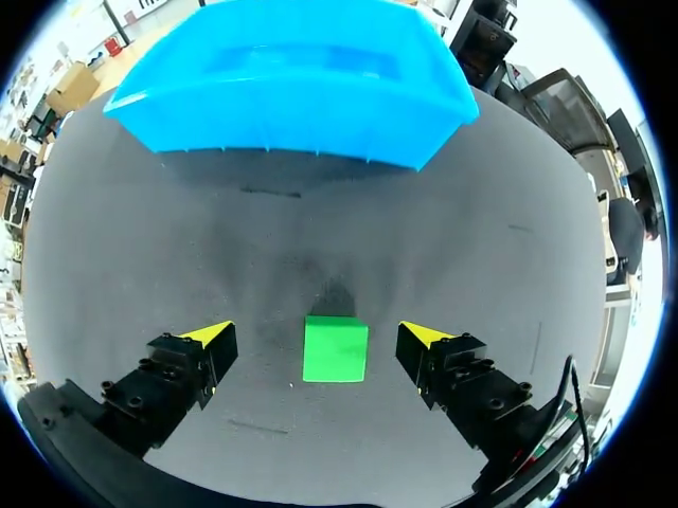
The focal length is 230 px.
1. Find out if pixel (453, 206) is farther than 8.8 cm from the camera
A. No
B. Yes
B. Yes
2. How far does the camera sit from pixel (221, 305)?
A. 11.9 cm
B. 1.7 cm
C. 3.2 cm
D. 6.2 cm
A. 11.9 cm
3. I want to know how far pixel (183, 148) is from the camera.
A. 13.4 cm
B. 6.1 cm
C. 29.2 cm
A. 13.4 cm
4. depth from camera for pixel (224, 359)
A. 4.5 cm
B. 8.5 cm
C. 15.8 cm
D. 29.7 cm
B. 8.5 cm
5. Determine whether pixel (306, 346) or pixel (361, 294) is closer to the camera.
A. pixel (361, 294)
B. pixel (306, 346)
B. pixel (306, 346)
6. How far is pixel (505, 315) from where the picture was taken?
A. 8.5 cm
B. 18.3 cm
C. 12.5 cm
C. 12.5 cm
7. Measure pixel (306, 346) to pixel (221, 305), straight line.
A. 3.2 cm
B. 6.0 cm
B. 6.0 cm
